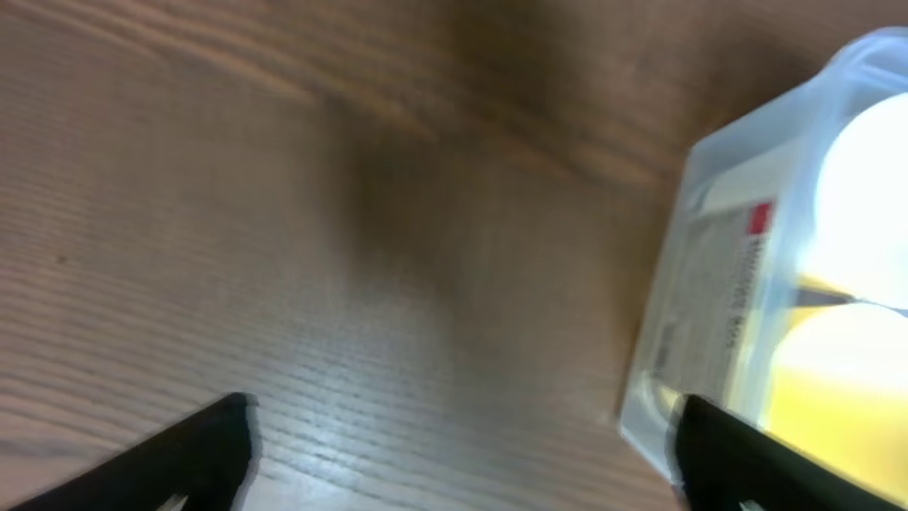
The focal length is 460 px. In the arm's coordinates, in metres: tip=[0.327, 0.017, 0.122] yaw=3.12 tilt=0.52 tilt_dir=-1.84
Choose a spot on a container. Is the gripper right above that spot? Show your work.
Container: pixel (732, 276)
Where the gripper would land: (418, 335)
Gap right in the image ≈ 0.110 m
Gap up in the image ≈ 0.030 m
Image right, in the arm's axes = (cos(yaw), sin(yaw)) = (cos(3.12), sin(3.12)) = (-1.000, 0.022)
Image up, in the arm's axes = (-sin(yaw), cos(yaw)) = (-0.022, -1.000)
Move = gap right * image right + gap up * image up = 0.110 * (-1.000, 0.022) + 0.030 * (-0.022, -1.000) = (-0.111, -0.028) m
New position = tip + move = (0.327, 0.017) + (-0.111, -0.028) = (0.216, -0.011) m
Length of the move = sqrt((-0.111)^2 + (-0.028)^2) = 0.114 m
Lined up (within 0.02 m)? 0.114 >= 0.02, so no
